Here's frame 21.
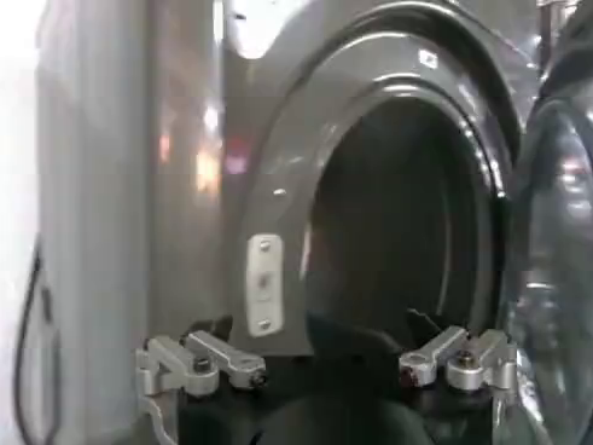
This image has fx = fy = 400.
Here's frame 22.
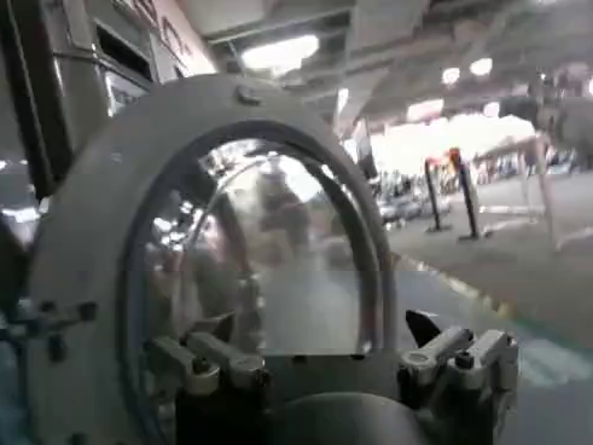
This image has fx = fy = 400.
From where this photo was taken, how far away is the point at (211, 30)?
543.7 centimetres
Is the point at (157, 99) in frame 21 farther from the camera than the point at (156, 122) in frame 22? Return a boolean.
false
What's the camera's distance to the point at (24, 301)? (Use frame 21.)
80.6 centimetres
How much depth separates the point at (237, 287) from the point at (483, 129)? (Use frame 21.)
24.6 centimetres
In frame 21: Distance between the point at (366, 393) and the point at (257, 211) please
21.0 centimetres
